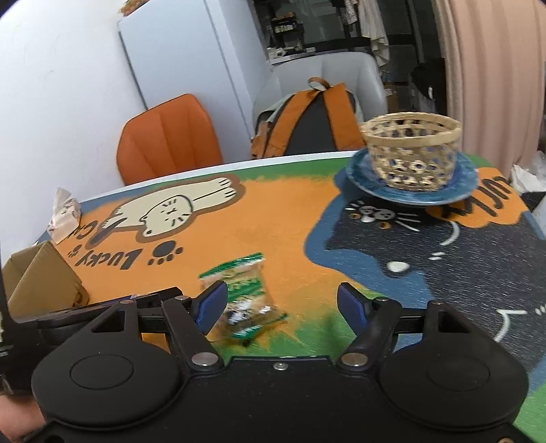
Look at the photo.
Which object lies further away from the lens, the spot at pixel (130, 123) or the green pack at (244, 300)?

spot at pixel (130, 123)

Check: the basket at (411, 155) nearer than 5 inches to camera? Yes or no?

No

how much deeper in the frame is the spot at pixel (411, 26) than the spot at pixel (307, 98)
(Unit: inches) Digits only.

48.0

The spot at pixel (269, 244) or the spot at pixel (248, 142): which one is farther away from the camera?

spot at pixel (248, 142)

At what distance from the camera does the spot at pixel (213, 48) appear? (Unit: inches) Digits only.

32.0

Give me the depth of the spot at pixel (297, 14). (Unit: inches) Digits only.

86.2

Could you work out the distance between the spot at pixel (213, 48) and the green pack at (244, 300)? (Unit: inches) Digits only.

39.9

Measure the straight-line distance from the spot at pixel (130, 123) to the basket at (411, 155). (Unit: inches) Digits only.

45.1

